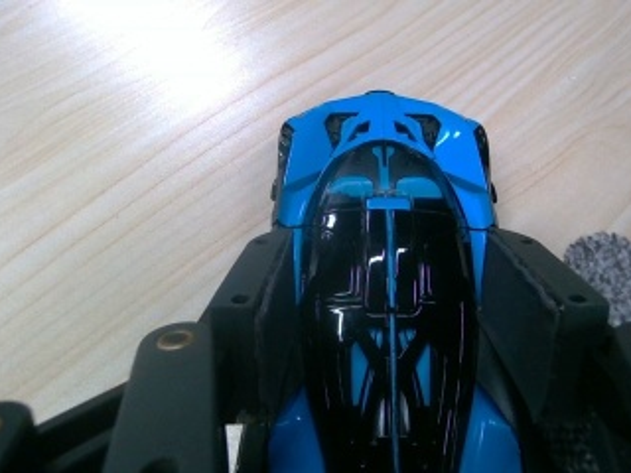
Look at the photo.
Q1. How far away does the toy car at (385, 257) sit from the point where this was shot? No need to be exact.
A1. 0.09 meters.

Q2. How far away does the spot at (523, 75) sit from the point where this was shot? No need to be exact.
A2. 0.18 meters.

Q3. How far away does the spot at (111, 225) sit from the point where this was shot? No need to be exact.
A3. 0.16 meters.

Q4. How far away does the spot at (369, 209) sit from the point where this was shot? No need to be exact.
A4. 0.09 meters.

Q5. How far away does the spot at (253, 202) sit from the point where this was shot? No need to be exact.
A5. 0.16 meters.

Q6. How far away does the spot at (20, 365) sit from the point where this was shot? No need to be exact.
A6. 0.13 meters.

